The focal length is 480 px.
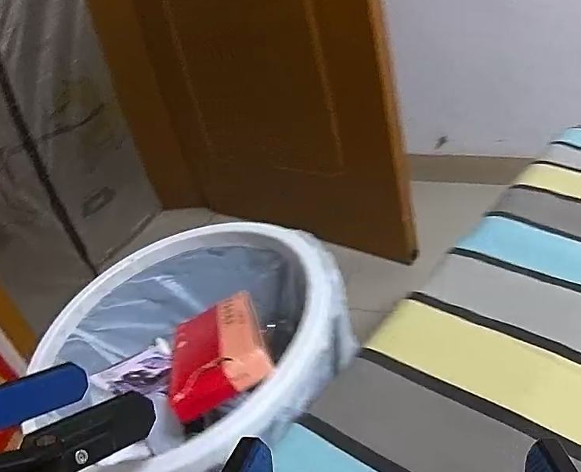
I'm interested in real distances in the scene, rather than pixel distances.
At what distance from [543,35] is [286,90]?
2.151 feet

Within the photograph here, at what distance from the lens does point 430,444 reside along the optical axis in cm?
19.2

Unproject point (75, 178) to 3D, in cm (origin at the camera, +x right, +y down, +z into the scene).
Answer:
(-68.0, -20.1, 141.1)

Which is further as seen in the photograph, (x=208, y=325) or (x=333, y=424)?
(x=208, y=325)

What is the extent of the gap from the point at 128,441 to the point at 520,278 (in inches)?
9.05

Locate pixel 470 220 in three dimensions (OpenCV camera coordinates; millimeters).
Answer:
(460, -49, 1188)

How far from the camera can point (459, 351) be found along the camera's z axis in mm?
232

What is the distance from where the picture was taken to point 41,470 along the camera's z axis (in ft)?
0.39

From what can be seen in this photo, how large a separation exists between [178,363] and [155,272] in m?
0.16

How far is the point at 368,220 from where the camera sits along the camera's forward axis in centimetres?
110.5

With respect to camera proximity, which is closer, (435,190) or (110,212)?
(435,190)

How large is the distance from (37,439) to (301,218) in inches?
45.81

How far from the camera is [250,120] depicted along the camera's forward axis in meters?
1.21

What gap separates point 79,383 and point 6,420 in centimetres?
4.1

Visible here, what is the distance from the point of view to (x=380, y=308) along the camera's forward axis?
1.00 m

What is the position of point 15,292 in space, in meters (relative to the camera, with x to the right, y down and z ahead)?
(-0.807, 0.118, 1.232)

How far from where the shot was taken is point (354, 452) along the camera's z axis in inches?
7.89

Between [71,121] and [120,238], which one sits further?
[120,238]

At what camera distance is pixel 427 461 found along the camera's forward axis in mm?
185

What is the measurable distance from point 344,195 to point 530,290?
0.87m

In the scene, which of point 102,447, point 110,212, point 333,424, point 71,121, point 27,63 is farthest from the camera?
point 110,212

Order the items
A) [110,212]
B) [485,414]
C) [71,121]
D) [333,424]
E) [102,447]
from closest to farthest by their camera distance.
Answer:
[102,447], [485,414], [333,424], [71,121], [110,212]

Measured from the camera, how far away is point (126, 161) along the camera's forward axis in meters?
1.58
